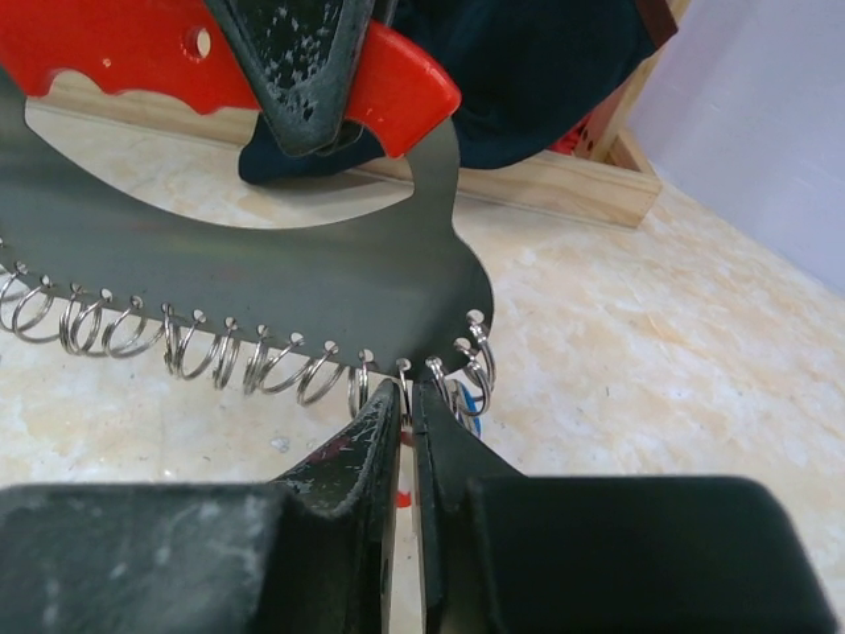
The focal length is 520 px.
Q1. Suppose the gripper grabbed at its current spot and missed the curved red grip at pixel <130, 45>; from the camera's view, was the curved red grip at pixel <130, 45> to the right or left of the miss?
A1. Left

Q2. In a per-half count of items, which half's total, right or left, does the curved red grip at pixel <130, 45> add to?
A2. Left

